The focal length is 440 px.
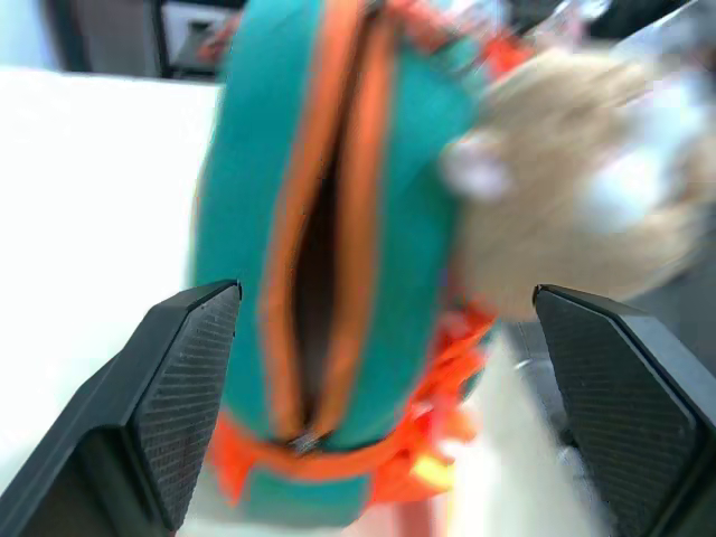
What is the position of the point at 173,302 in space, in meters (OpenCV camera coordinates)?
(-0.034, 0.006, 0.081)

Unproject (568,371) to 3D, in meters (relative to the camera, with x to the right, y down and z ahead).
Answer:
(0.043, 0.021, 0.090)

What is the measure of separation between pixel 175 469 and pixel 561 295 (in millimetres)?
82

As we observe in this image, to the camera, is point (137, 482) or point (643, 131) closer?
point (137, 482)

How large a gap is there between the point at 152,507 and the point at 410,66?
120mm

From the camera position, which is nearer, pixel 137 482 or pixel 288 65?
pixel 137 482

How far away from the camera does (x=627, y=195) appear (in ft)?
0.387

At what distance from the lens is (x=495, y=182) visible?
4.90 inches

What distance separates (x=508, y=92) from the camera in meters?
0.126

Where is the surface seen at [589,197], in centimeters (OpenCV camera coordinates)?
(6.3, -2.0, 11.9)

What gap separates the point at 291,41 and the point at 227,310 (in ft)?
0.253

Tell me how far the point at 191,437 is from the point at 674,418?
0.074 meters

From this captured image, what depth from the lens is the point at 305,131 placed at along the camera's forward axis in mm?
122

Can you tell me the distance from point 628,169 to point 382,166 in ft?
0.219

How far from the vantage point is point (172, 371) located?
0.066 m

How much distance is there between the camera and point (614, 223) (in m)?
0.120

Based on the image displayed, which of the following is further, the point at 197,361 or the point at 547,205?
the point at 547,205

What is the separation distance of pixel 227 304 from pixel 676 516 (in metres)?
0.086

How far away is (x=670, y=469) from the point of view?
0.061 m

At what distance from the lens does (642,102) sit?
118 millimetres

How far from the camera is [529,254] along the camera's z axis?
0.130 meters
